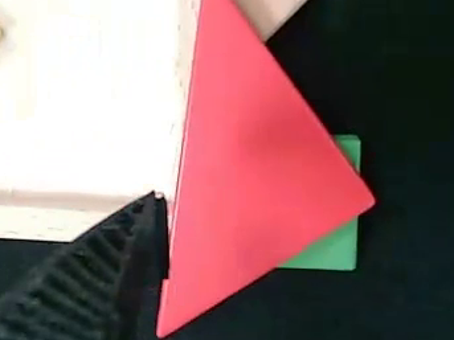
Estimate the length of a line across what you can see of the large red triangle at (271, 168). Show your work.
Physical size ≈ 4.7 cm
Endpoints: (181, 155), (366, 182)
Size in the image = √((366 - 181)² + (182 - 155)²) = 187 px
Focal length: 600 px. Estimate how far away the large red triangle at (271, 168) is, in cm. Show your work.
Distance = focal length · physical size / size in the image = 600 · 4.7 / 187 = 15.1 cm
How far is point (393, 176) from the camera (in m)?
0.156
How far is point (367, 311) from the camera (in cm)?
16.7
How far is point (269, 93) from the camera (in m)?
0.149
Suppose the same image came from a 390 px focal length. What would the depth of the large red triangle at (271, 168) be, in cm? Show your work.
Distance = focal length · physical size / size in the image = 390 · 4.7 / 187 = 9.8 cm
